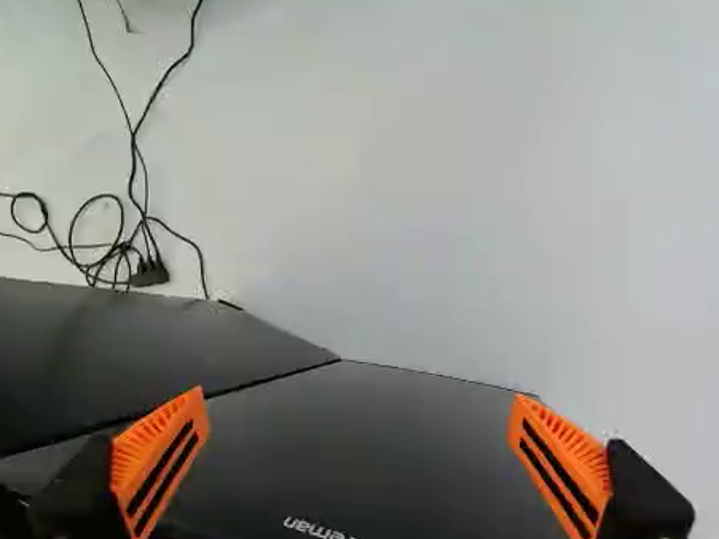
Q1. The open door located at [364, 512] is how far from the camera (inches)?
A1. Estimated at 8.5in.

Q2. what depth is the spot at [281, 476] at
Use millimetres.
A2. 249mm or so.

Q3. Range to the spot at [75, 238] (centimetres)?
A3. The spot at [75, 238] sits about 127.9cm away.

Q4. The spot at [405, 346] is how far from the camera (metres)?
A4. About 0.917m from the camera.

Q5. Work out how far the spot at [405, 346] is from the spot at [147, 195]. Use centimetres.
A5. Roughly 91.9cm.

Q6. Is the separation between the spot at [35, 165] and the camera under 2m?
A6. Yep

